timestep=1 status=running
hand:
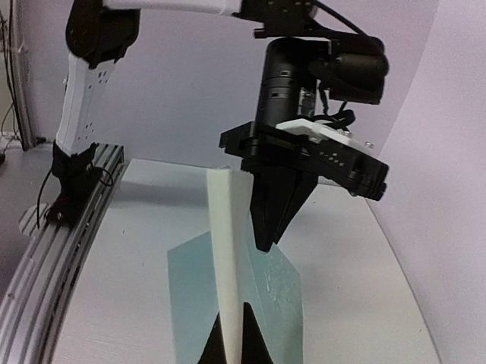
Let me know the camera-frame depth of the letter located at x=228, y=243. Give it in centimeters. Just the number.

6.4

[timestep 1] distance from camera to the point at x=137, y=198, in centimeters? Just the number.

56.9

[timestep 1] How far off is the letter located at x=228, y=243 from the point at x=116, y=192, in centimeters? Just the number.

57.7

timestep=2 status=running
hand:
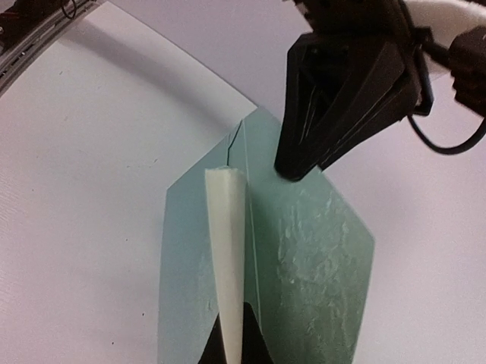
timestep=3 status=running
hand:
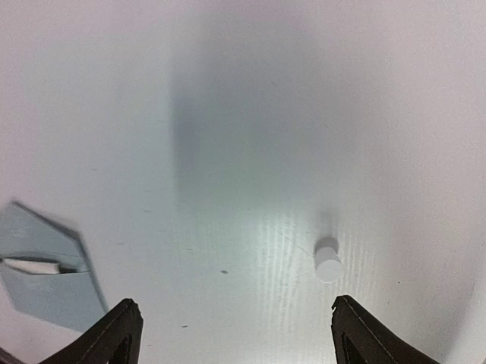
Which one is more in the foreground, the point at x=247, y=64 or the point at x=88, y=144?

point at x=247, y=64

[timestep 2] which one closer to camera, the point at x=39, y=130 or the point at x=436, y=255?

point at x=39, y=130

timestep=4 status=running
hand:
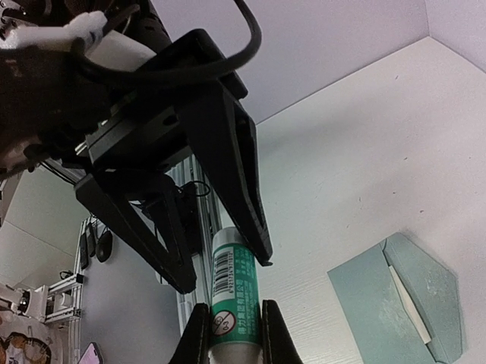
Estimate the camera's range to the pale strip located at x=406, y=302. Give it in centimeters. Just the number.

28.9

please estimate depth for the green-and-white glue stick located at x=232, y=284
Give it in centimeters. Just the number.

9.1

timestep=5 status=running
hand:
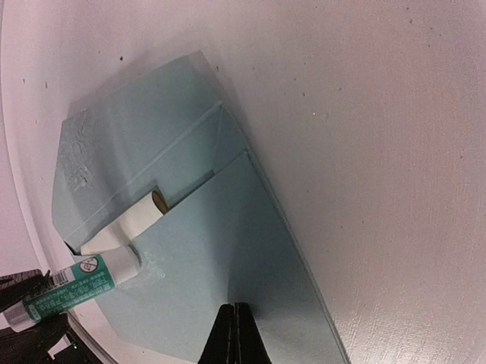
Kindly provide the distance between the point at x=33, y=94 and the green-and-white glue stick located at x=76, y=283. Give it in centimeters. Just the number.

20.7

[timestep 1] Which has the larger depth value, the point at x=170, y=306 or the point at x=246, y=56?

point at x=246, y=56

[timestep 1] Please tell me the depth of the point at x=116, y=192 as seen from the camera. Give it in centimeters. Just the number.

56.7

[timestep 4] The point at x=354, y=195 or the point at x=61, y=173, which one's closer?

point at x=354, y=195

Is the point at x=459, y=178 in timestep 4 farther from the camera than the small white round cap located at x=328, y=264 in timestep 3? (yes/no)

Yes

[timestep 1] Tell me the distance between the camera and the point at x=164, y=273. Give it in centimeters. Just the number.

43.4

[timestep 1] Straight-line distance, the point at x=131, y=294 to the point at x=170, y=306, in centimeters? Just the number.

6.9

